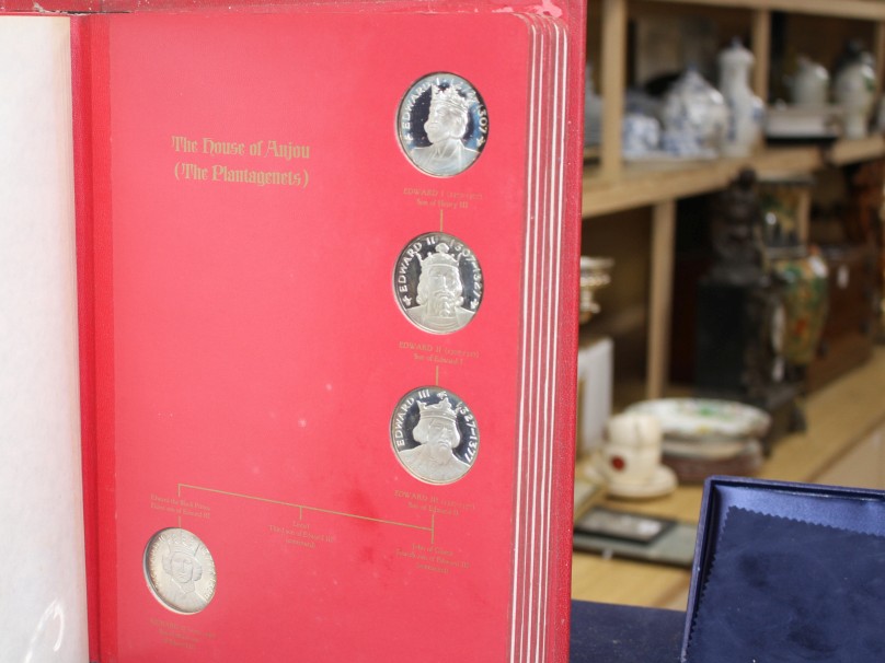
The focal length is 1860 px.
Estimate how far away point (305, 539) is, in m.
0.760
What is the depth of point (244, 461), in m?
0.770
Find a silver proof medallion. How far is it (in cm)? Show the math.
Pixel: (443, 125)
Endpoints: (440, 73), (444, 176)
Size in pixels = √((444 − 440)² + (176 − 73)²) = 103 px
Real size ≈ 3.9 cm
Distance = focal length × real size / size in pixels = 1860 × 3.9 / 103 = 70.4 cm
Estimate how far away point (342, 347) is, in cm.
73.9
